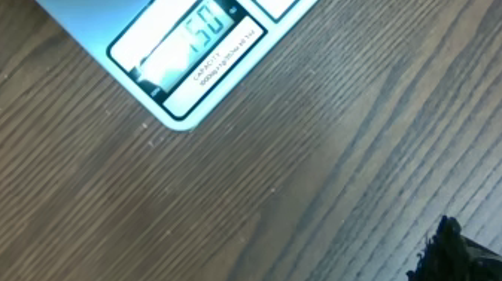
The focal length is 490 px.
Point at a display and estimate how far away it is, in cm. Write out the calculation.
Position in the image: (206, 24)
Edges: (150, 81), (221, 9)
Size in pixels = sqrt((221 - 150)**2 + (81 - 9)**2) = 101 px
True size ~ 5.3 cm
Depth = focal length * true size / size in pixels = 490 * 5.3 / 101 = 25.7 cm
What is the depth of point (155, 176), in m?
0.27
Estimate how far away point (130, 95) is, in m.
0.28
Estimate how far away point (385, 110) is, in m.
0.26
